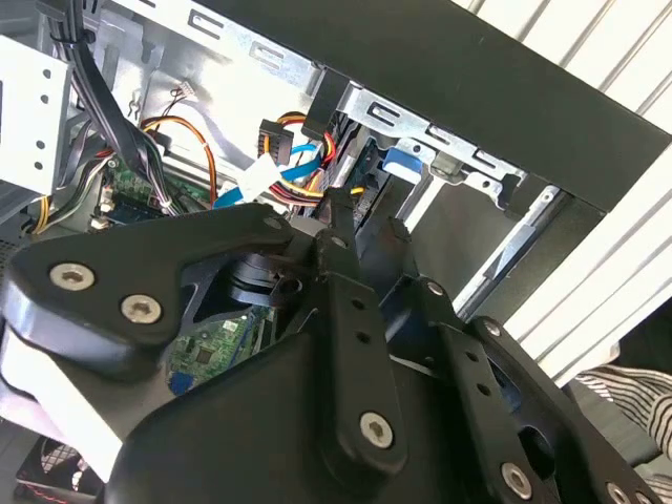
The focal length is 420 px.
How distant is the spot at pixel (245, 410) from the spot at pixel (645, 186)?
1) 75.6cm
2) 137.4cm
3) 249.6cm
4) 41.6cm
4
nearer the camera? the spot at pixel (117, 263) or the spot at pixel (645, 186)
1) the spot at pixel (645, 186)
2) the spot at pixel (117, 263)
2
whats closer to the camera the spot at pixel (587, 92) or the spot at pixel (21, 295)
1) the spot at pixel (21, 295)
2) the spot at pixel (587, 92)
1
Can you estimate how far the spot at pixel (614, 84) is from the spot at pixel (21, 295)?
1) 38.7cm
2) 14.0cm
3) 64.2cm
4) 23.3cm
1
